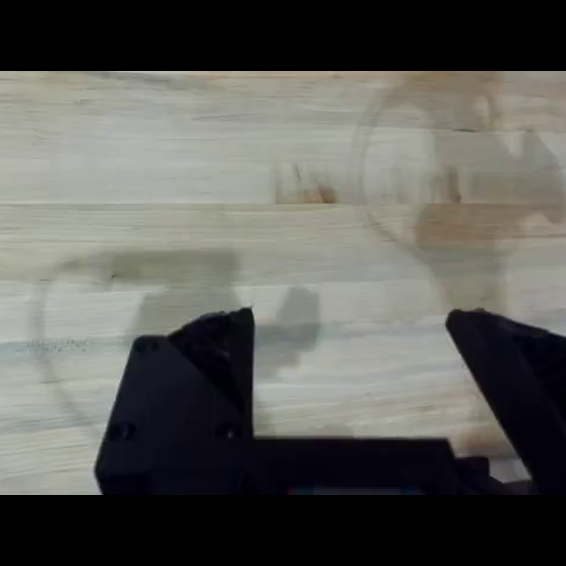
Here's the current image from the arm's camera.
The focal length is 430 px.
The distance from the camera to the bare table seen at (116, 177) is 44 cm.
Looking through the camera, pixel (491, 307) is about 56 cm away.
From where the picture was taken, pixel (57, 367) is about 42 cm away.
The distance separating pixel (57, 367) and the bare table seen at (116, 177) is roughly 21 cm.
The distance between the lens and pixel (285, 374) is 49 cm.
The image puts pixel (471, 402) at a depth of 56 cm.
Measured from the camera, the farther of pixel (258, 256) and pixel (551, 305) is pixel (551, 305).
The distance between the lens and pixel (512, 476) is 57 cm.
